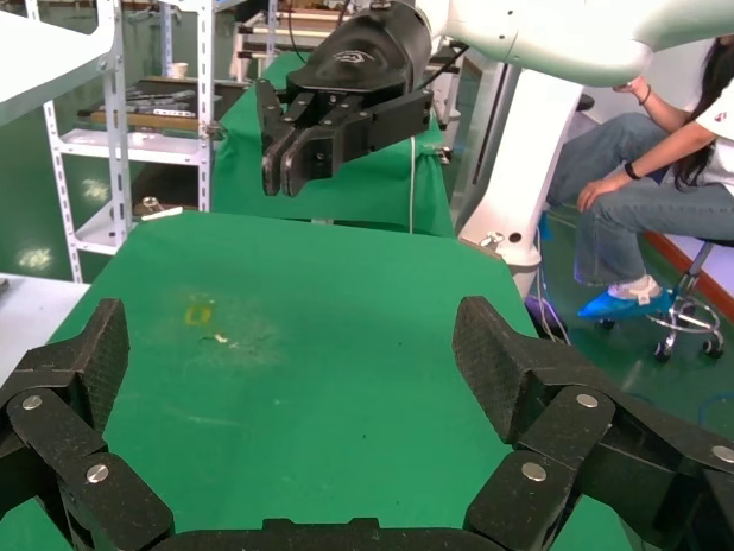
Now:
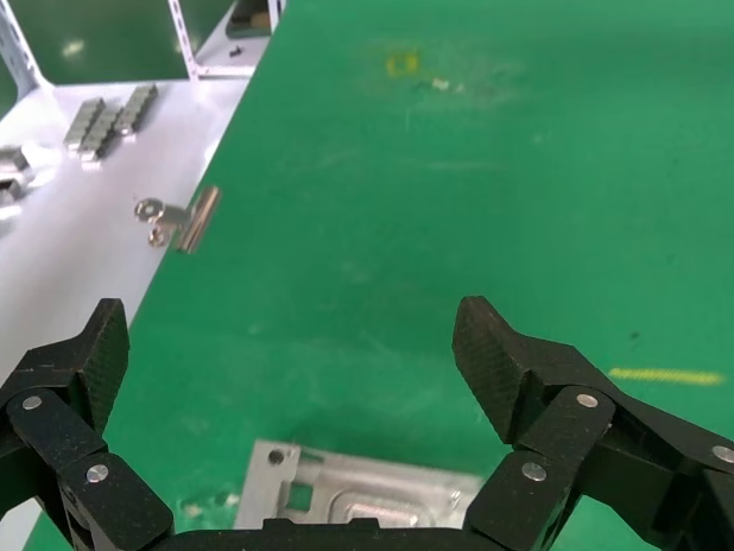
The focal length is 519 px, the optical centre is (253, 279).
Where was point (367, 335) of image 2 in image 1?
out of view
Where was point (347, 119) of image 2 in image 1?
[138, 361]
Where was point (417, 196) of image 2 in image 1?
[168, 447]
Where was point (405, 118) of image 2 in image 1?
[184, 367]
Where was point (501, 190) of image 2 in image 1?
[234, 449]
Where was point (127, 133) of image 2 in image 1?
out of view
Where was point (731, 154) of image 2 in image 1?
[399, 436]
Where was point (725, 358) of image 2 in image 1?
out of view
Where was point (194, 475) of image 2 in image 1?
out of view
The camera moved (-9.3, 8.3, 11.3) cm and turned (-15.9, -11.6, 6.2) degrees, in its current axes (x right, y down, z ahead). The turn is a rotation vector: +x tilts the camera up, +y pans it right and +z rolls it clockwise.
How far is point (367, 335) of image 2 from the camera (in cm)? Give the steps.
In image 1: out of view, so can't triangulate
Depth: about 31.6 cm
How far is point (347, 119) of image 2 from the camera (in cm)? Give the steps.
In image 1: (138, 361)
Lens distortion: small
Without the rotation = (138, 361) rotated by (15.9, 11.6, -6.2) degrees = (247, 222)
Disparity in y = 222 - 119 = 103 px
Pixels from centre = 222 - 279 = -57 px
Depth = (focal length * move down - pixels from centre * move ahead) / disparity = (519 * 8.3 - (-57) * 11.3) / 103 = (4307.7 - (-644.1)) / 103 = 4951.8 / 103 = 48.1 cm
